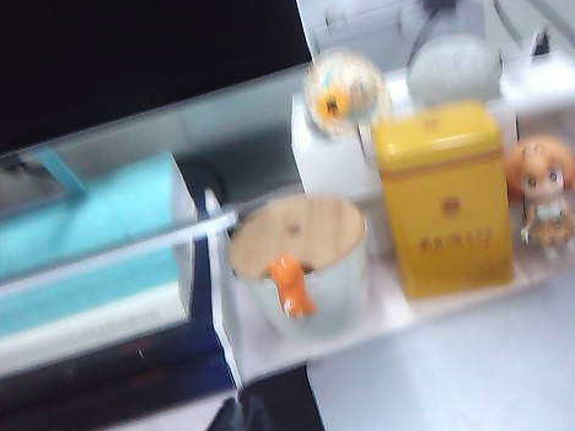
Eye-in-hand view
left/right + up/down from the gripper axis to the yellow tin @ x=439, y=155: Right by 9.8 centimeters, then down by 9.7 centimeters.
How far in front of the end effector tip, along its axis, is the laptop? 16.4 centimeters.
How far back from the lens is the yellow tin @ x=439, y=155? 38.1 centimeters.
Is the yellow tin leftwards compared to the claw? No.
